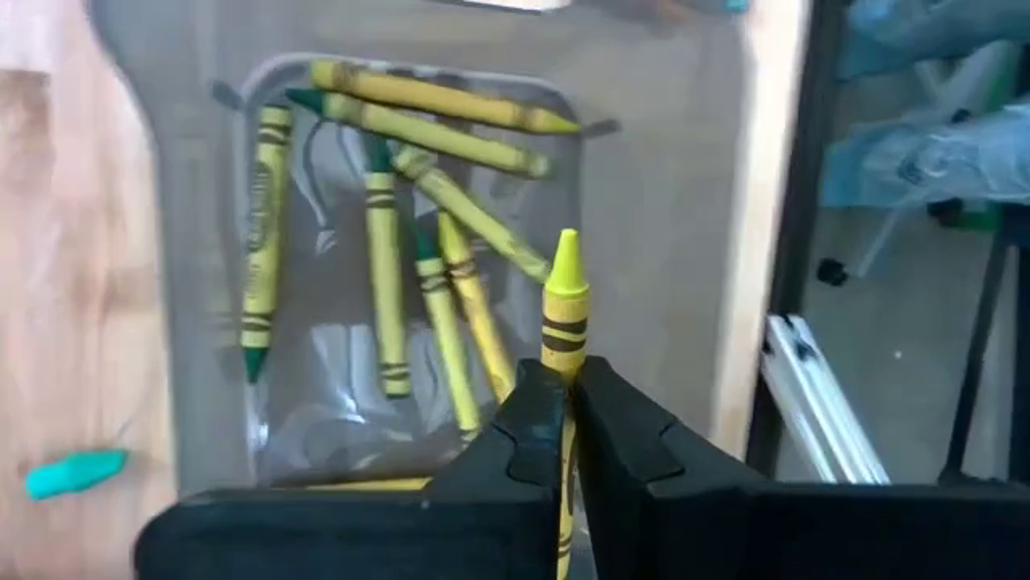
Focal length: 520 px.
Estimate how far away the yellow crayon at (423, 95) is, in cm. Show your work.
Physical span: about 9.6 cm
Edge pixels: (311, 70), (575, 131)
Span in the image = sqrt((575 - 311)^2 + (131 - 70)^2) = 271 px
Depth = focal length * physical span / span in the image = 520 * 9.6 / 271 = 18.4 cm
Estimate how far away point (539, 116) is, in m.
0.191
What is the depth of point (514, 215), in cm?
19.8
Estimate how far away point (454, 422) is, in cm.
20.9
